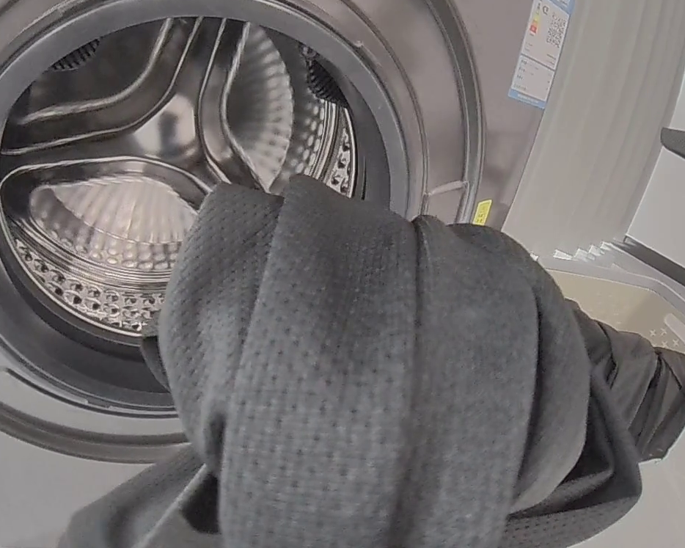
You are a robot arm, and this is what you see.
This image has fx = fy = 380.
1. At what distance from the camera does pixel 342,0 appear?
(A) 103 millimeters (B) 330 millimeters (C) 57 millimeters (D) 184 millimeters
(D)
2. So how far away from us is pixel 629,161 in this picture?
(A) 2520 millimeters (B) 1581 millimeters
(B)
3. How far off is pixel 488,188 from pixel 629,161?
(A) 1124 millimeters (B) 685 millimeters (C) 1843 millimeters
(C)
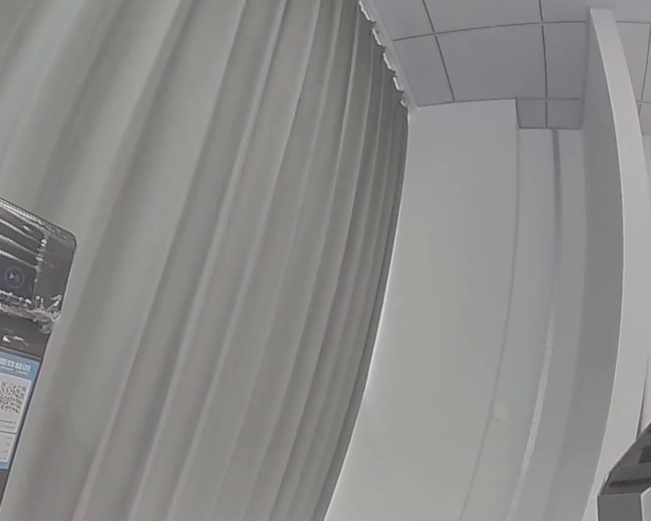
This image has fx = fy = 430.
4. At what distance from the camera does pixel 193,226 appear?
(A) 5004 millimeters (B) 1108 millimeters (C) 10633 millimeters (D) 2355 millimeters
(B)
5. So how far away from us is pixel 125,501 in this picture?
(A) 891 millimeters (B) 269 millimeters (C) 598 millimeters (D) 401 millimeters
(A)
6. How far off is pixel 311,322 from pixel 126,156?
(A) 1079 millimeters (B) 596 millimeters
(A)
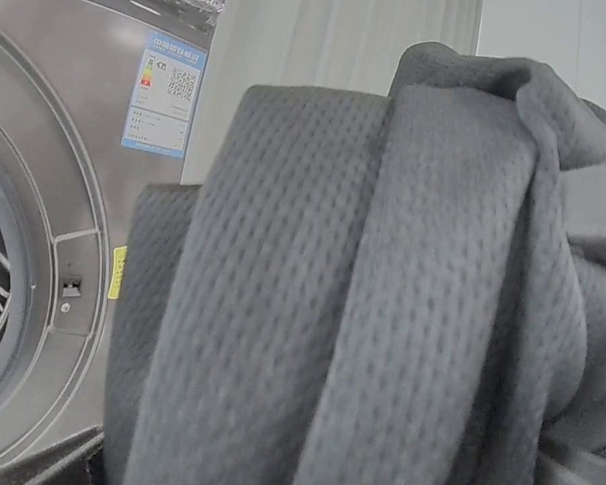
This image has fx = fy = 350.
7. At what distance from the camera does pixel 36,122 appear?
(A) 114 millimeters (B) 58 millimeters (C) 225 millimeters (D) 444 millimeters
(C)
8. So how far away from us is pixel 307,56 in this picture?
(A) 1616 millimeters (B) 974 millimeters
(B)
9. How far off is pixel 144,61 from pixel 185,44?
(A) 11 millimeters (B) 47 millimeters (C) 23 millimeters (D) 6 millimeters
(B)
